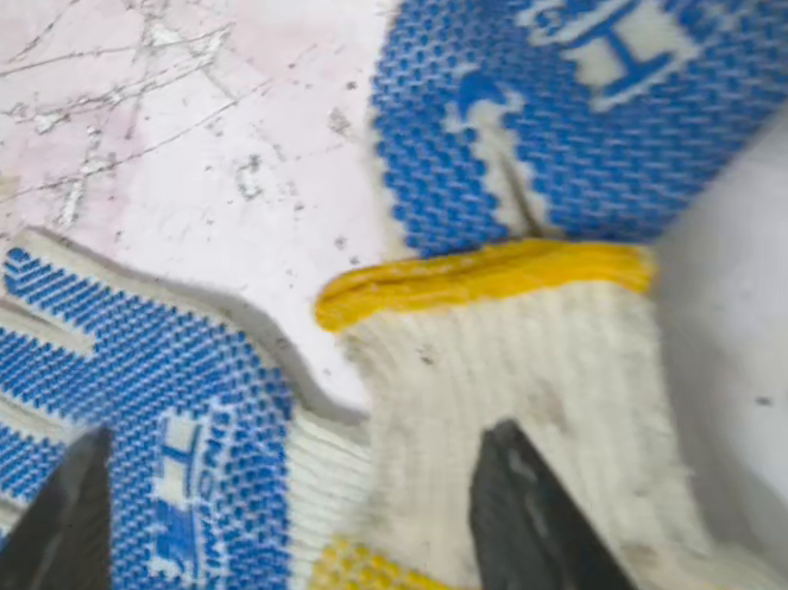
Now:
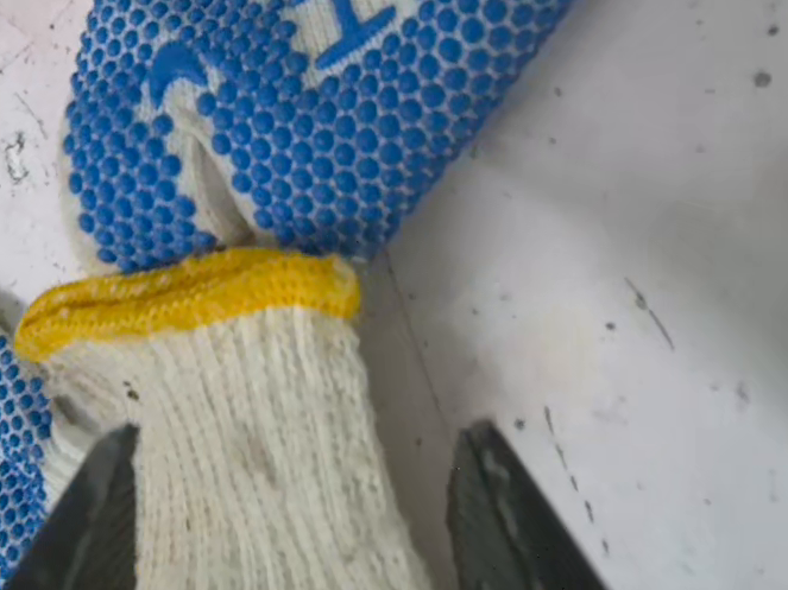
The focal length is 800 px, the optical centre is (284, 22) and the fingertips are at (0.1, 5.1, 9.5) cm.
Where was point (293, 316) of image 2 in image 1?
[597, 289]
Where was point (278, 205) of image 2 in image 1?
[568, 205]
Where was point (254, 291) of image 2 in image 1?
[562, 267]
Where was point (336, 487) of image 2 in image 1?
[630, 432]
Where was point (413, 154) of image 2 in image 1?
[693, 166]
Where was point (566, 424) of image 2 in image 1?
out of view
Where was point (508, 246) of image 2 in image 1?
[752, 253]
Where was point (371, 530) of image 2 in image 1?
[659, 470]
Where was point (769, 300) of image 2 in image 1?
out of view
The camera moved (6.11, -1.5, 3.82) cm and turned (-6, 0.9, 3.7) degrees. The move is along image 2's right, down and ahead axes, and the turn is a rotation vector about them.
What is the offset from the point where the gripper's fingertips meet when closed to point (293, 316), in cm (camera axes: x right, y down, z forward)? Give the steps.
Match in image 1: (597, 289)
Lens distortion: small
With the camera's turn undone = (597, 289) rotated by (6, -0.9, -3.7) degrees = (588, 178)
Disparity in x = 588 - 293 = 295 px
Pixels from centre = 588 - 284 = 304 px
Depth = (focal length * move right - pixels from centre * move ahead) / disparity = (800 * 6.11 - 304 * 3.82) / 295 = (4888 - 1161.28) / 295 = 3726.72 / 295 = 12.6 cm
Right of the camera ≈ 0.1 cm
Down from the camera ≈ 4.3 cm
Offset = (right, down, depth) - fingertips = (0.1, 4.3, 12.6) - (0.1, 5.1, 9.5) = (0.0, -0.8, 3.1) cm
If I closed now, would that point be between the fingertips? no
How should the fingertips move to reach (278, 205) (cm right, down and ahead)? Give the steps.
Match in image 1: (568, 205)
Lens distortion: small
With the camera's turn undone = (568, 205) rotated by (6, -0.9, -3.7) degrees = (558, 100)
Disparity in x = 558 - 278 = 280 px
Pixels from centre = 558 - 284 = 274 px
Depth = (focal length * move right - pixels from centre * move ahead) / disparity = (800 * 6.11 - 274 * 3.82) / 280 = (4888 - 1046.68) / 280 = 3841.32 / 280 = 13.7 cm
Right of the camera ≈ -0.1 cm
Down from the camera ≈ 2.9 cm
Offset = (right, down, depth) - fingertips = (-0.1, 2.9, 13.7) - (0.1, 5.1, 9.5) = (-0.2, -2.2, 4.2) cm
If I closed now, would that point be between the fingertips? no
